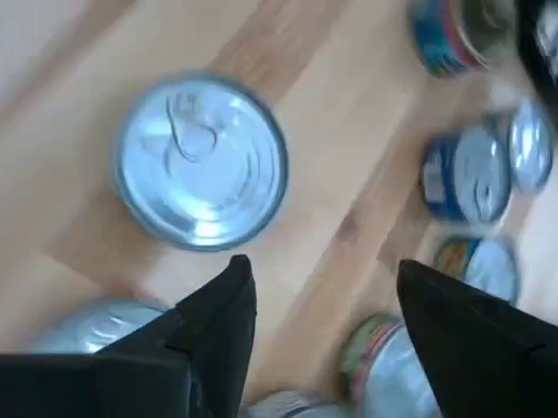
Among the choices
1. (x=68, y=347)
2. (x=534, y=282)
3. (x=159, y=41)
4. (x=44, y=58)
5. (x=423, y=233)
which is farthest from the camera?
(x=534, y=282)

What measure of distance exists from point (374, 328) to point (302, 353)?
0.187 feet

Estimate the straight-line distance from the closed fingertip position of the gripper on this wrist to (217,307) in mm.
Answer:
43

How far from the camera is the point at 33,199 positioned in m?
0.17

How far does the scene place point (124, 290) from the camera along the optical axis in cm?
19.2

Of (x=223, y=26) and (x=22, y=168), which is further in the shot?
(x=223, y=26)

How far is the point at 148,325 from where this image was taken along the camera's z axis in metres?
0.07

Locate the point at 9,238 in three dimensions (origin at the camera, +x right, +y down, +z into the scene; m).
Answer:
(-0.116, 0.013, 0.168)

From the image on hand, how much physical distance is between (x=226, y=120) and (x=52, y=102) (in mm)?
78

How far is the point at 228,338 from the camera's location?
0.258 feet

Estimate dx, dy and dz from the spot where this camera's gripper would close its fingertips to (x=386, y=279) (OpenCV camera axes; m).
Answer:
(0.067, 0.036, 0.180)

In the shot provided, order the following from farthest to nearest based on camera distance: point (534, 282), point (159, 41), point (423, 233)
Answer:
point (534, 282) → point (423, 233) → point (159, 41)

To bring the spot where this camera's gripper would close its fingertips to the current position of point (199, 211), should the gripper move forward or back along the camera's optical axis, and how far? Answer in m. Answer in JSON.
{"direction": "forward", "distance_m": 0.069}

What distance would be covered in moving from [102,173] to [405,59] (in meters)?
0.24

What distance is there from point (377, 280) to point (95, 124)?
21.2 cm

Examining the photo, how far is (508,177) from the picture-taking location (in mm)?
319

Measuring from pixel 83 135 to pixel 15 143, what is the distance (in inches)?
1.04

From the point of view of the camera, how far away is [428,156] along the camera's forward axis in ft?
1.01

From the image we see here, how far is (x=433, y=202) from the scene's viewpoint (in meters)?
0.31

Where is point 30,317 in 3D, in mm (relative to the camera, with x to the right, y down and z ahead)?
(-110, 48, 172)

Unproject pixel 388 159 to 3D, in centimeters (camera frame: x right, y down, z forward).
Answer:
(8.6, -3.8, 28.9)

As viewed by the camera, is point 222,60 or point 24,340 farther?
point 222,60

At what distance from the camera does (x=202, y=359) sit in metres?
0.07

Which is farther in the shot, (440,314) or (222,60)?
(222,60)

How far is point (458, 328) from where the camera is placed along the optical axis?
0.245ft

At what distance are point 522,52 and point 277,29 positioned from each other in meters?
0.31

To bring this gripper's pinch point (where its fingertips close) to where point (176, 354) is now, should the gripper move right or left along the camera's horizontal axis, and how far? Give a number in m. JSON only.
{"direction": "left", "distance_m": 0.032}
